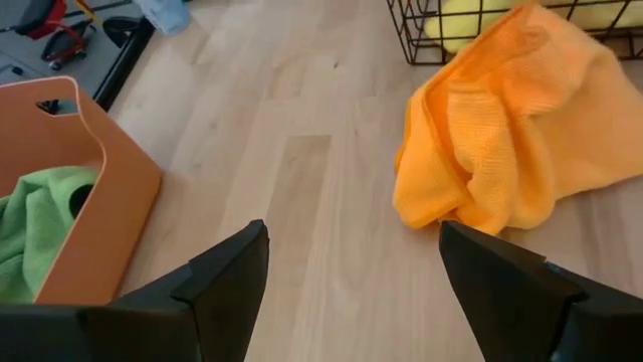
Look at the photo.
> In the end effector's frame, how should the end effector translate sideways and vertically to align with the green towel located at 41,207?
left: 26.6 cm and down: 6.3 cm
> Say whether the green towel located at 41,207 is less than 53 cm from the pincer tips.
yep
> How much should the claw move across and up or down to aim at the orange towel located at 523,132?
right: 10.2 cm and up: 2.1 cm
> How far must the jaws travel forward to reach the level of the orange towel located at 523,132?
8.5 cm
